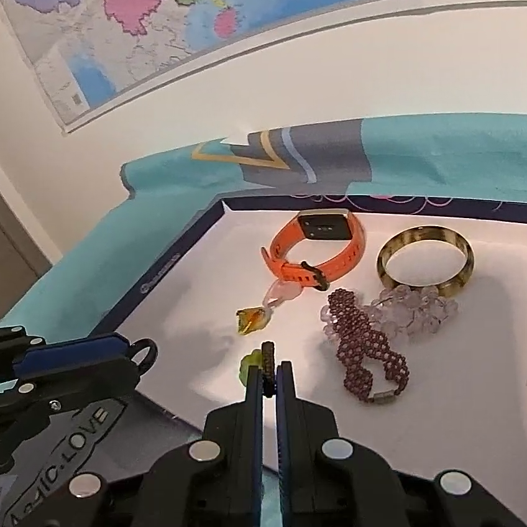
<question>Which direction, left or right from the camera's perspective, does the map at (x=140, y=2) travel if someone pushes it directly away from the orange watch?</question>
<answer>left</answer>
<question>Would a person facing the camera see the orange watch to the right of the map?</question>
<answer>no</answer>
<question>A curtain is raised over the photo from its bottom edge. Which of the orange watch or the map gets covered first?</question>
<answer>the orange watch</answer>
